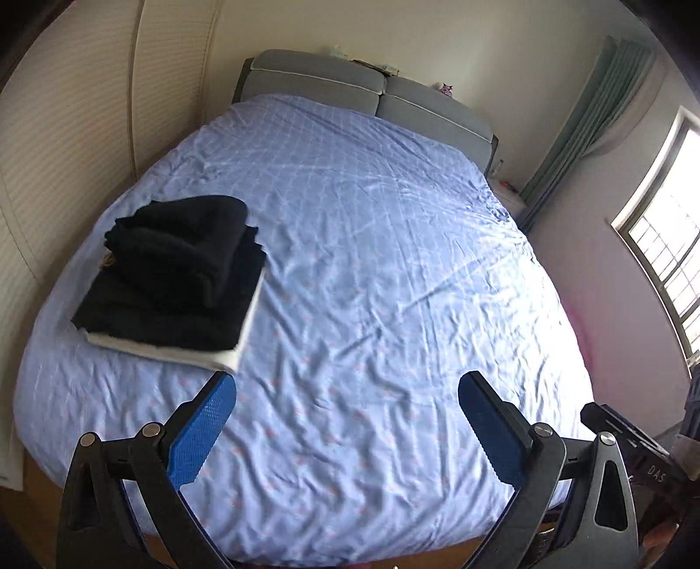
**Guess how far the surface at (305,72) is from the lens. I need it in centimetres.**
129.3 cm.

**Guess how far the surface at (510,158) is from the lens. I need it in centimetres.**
187.1 cm.

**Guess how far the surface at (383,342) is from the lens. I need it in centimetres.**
52.1 cm.

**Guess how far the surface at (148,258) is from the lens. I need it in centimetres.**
31.1 cm.

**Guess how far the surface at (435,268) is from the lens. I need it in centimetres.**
71.9 cm.

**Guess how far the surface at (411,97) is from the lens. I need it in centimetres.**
143.4 cm.

